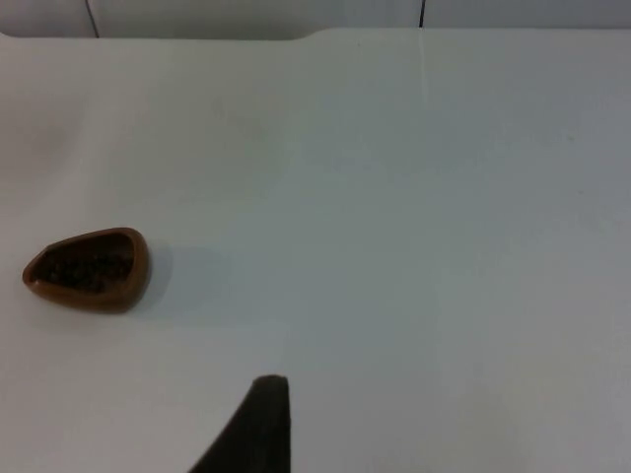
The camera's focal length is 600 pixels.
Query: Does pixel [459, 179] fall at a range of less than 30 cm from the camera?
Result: no
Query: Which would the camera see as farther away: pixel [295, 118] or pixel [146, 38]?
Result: pixel [146, 38]
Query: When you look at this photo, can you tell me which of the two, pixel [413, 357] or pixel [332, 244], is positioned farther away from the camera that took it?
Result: pixel [332, 244]
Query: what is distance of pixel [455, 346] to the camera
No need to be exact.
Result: around 44 cm
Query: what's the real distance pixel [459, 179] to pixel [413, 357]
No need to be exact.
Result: around 20 cm
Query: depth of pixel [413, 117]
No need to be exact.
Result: around 61 cm
